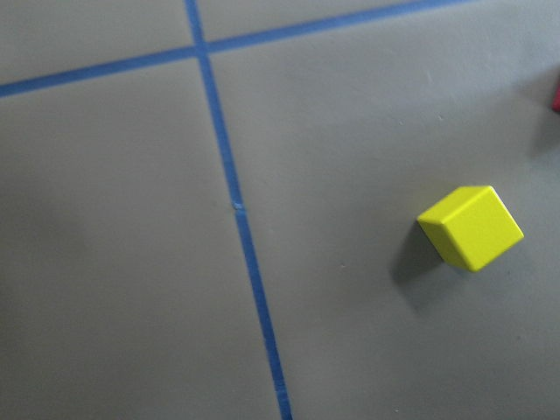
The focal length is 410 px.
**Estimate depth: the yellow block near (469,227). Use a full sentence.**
The yellow block near (469,227) lies at roughly 31.1 cm from the camera.

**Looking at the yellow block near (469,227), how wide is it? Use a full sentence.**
Side to side, the width of the yellow block near (469,227) is about 6.3 cm.

